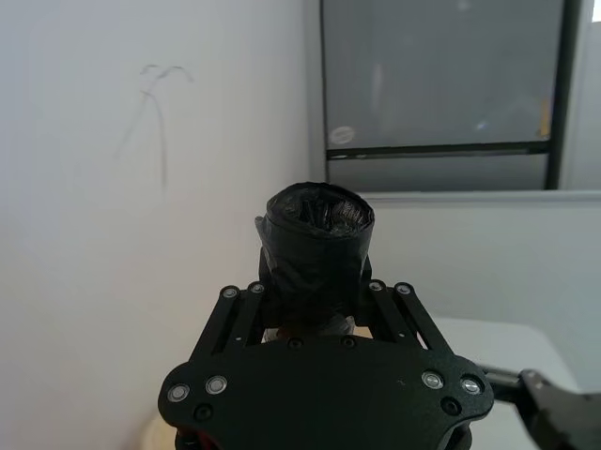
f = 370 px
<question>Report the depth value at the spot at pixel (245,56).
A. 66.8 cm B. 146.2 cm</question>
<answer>A</answer>
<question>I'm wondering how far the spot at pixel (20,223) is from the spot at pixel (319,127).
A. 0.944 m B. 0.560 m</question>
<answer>A</answer>
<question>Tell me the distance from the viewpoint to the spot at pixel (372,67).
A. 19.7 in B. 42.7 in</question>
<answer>B</answer>
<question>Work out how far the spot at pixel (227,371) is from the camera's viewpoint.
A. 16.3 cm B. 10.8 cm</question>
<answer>B</answer>
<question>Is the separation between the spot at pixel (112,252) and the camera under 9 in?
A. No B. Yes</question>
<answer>A</answer>
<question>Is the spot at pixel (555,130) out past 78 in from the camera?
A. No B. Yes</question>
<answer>A</answer>
